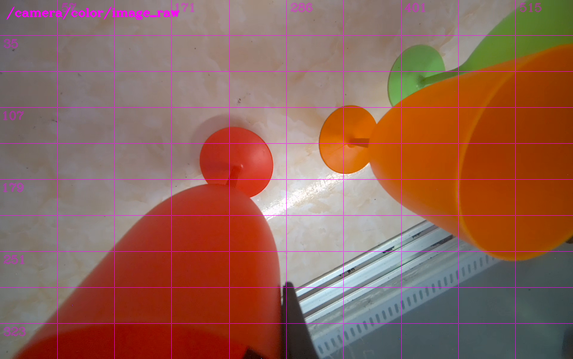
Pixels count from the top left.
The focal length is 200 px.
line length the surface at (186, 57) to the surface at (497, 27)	9.8 inches
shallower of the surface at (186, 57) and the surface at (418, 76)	The surface at (186, 57)
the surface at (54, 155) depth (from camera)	7.7 inches
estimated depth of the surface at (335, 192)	10.0 inches
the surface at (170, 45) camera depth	7.5 inches
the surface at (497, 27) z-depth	5.6 inches
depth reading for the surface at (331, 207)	10.1 inches
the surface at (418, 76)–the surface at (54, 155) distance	15.4 inches
